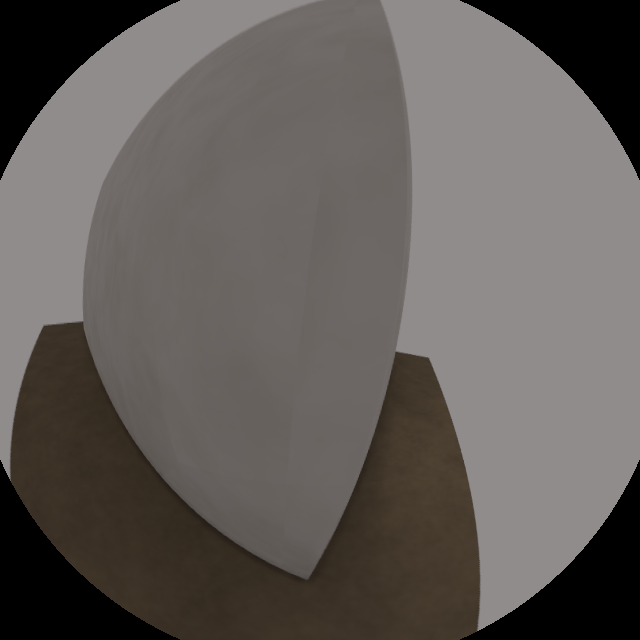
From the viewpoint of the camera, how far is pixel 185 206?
0.325 metres

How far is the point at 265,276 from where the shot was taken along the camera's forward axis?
0.251 meters

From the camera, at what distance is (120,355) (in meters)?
0.596

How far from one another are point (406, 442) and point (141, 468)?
1.670 m

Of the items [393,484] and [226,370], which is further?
[393,484]

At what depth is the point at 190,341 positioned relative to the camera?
0.329 meters

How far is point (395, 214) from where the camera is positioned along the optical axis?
0.186m

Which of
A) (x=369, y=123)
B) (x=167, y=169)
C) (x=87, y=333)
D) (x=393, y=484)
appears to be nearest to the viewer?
(x=369, y=123)

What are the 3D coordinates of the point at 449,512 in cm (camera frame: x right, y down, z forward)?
(65.1, 96.8, 59.0)

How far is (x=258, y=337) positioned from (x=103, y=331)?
134.1cm

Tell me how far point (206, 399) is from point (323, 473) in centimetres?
23.8

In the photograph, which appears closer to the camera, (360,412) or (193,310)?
(360,412)

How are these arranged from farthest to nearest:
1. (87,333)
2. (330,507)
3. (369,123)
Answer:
(87,333), (330,507), (369,123)

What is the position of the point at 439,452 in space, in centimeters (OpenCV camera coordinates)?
(83.4, 92.4, 109.7)

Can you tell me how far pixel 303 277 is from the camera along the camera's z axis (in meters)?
0.231

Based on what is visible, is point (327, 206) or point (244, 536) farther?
point (244, 536)

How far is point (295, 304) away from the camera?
0.237m

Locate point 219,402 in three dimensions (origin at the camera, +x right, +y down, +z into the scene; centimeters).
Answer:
(-17.0, 14.0, 31.0)

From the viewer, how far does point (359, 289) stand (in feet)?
0.681

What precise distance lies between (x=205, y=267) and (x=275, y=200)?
0.157 m

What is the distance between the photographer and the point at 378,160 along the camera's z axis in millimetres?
185

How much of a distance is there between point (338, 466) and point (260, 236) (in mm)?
320

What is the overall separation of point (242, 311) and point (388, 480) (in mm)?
1199
